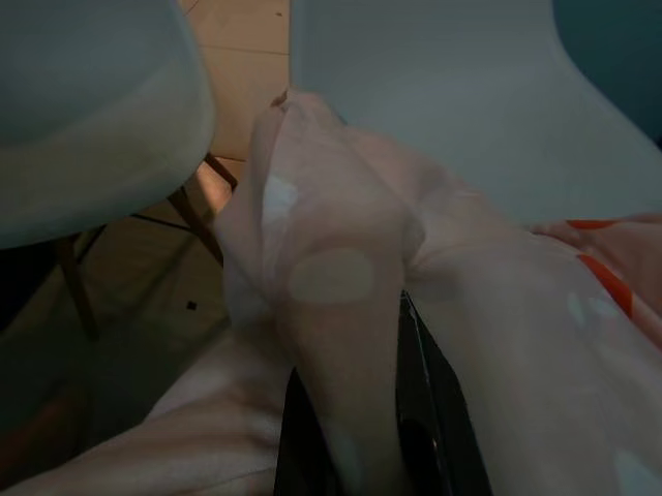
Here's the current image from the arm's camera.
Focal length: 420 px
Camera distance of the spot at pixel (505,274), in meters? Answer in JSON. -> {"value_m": 0.111}
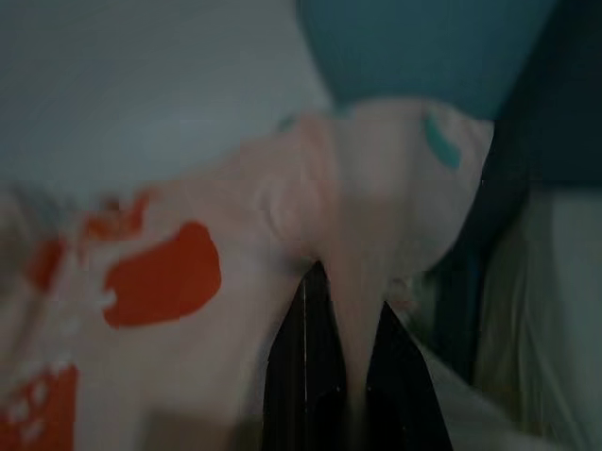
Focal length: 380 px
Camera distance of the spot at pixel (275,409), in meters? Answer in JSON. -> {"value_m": 0.071}
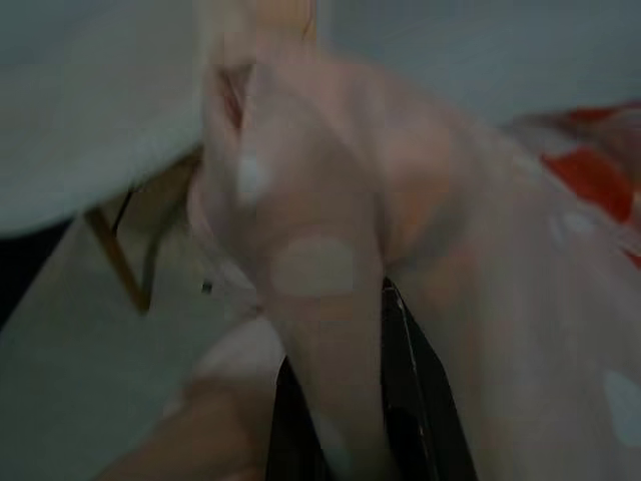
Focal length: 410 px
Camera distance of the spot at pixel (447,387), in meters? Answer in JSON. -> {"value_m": 0.067}
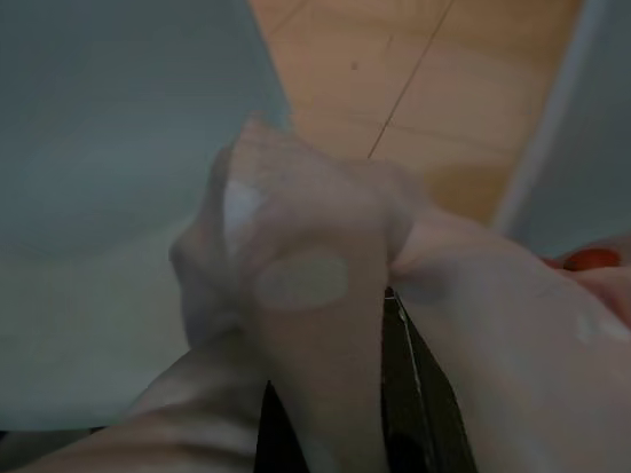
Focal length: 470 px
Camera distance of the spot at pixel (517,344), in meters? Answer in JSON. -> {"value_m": 0.094}
